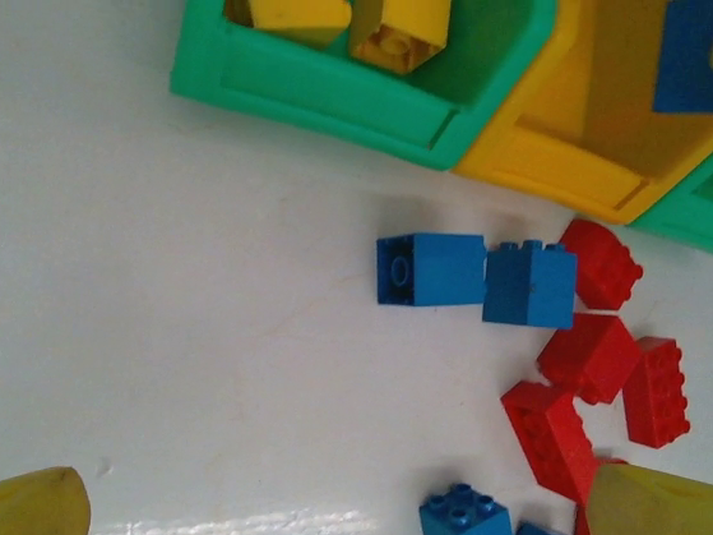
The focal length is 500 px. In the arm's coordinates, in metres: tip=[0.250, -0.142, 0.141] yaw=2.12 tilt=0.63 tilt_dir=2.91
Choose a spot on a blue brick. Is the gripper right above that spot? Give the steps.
Blue brick: pixel (464, 526)
Where the gripper would land: (196, 387)
Gap right in the image ≈ 0.117 m
Gap up in the image ≈ -0.072 m
Image right, in the arm's axes = (cos(yaw), sin(yaw)) = (cos(2.12), sin(2.12)) = (-0.522, 0.853)
Image up, in the arm's axes = (-sin(yaw), cos(yaw)) = (-0.853, -0.522)
Move = gap right · image right + gap up · image up = 0.117 · (-0.522, 0.853) + (-0.072) · (-0.853, -0.522) = (0.000, 0.137) m
New position = tip + move = (0.250, -0.142) + (0.000, 0.137) = (0.250, -0.005) m
Length of the move = √(0.000² + 0.137²) = 0.137 m
Lined up (within 0.02 m)? 0.137 ≥ 0.02, so no
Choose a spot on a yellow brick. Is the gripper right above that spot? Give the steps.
Yellow brick: pixel (397, 35)
Where the gripper would land: (196, 387)
Gap right in the image ≈ 0.079 m
Gap up in the image ≈ 0.146 m
Image right, in the arm's axes = (cos(yaw), sin(yaw)) = (cos(2.12), sin(2.12)) = (-0.522, 0.853)
Image up, in the arm's axes = (-sin(yaw), cos(yaw)) = (-0.853, -0.522)
Move = gap right · image right + gap up · image up = 0.079 · (-0.522, 0.853) + 0.146 · (-0.853, -0.522) = (-0.166, -0.009) m
New position = tip + move = (0.250, -0.142) + (-0.166, -0.009) = (0.084, -0.151) m
Length of the move = √((-0.166)² + (-0.009)²) = 0.166 m
Lined up (within 0.02 m)? 0.166 ≥ 0.02, so no
